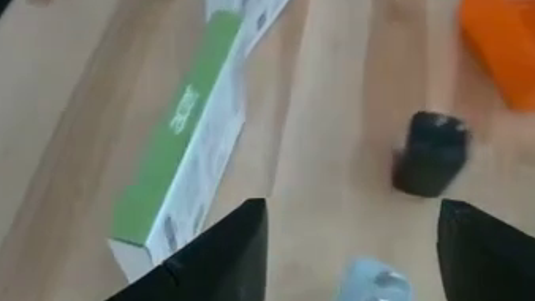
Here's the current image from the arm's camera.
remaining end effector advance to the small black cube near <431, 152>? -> 156 millimeters along the approach axis.
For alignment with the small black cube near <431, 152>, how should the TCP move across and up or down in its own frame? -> It's 51 millimeters to the right and 47 millimeters down.
